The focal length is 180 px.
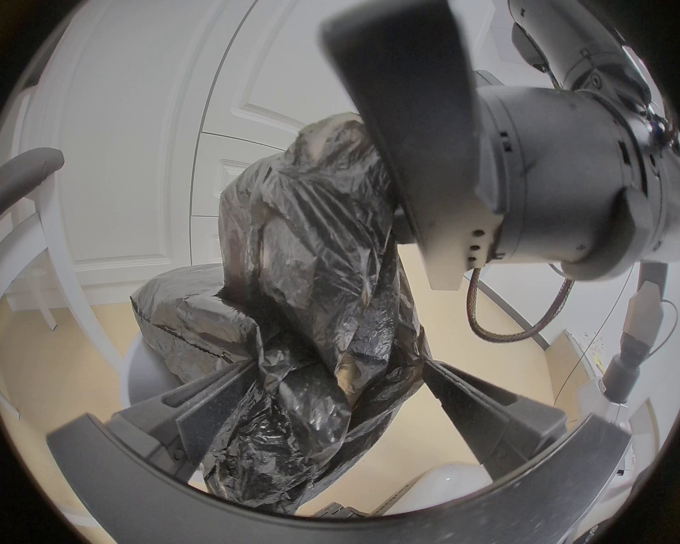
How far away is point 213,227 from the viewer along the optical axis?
0.392 metres

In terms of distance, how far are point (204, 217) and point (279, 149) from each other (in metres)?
0.239

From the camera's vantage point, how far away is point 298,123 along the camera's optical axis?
13.73 inches

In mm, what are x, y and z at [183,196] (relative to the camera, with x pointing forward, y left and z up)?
(304, 338, 166)

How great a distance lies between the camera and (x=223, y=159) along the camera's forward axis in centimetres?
31.2

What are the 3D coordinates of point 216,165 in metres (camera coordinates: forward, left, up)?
(0.311, 0.262, 0.227)

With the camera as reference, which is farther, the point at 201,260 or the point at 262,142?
the point at 201,260

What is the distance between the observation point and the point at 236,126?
0.283 metres

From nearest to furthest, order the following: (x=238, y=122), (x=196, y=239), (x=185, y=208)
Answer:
(x=238, y=122)
(x=185, y=208)
(x=196, y=239)

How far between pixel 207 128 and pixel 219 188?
13.5 centimetres

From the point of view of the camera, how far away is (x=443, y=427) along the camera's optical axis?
40.0cm

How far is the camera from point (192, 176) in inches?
11.53

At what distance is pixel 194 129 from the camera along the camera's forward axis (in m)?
0.236

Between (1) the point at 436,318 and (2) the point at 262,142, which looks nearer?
(2) the point at 262,142

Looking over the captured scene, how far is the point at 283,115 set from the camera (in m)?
0.319

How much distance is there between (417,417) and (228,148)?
826 millimetres

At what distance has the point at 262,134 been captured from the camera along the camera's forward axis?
0.323 m

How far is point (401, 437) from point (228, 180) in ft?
2.475

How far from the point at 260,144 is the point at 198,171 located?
0.488 feet

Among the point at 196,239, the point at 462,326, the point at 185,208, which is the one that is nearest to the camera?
the point at 185,208

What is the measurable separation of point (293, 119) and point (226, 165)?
0.601ft

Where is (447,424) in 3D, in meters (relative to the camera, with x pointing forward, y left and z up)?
(0.409, -0.333, -0.471)

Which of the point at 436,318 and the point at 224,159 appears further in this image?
the point at 436,318
